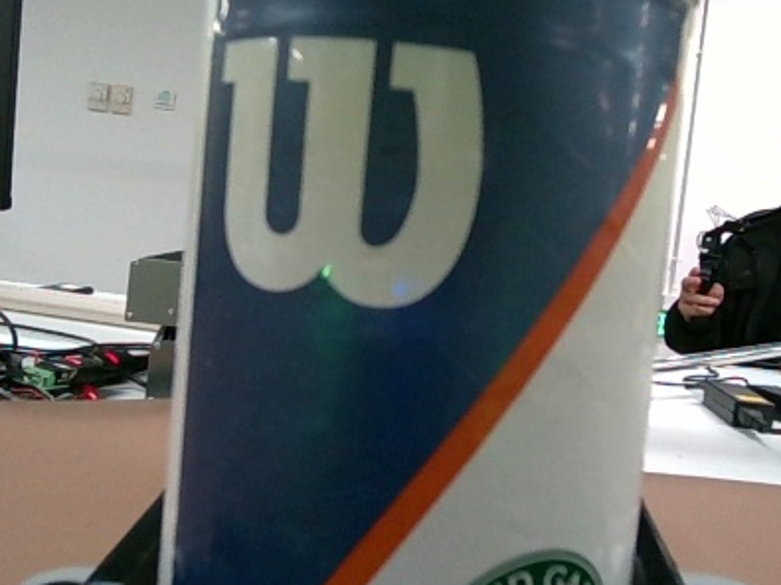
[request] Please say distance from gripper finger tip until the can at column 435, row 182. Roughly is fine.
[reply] Close to 4 inches.
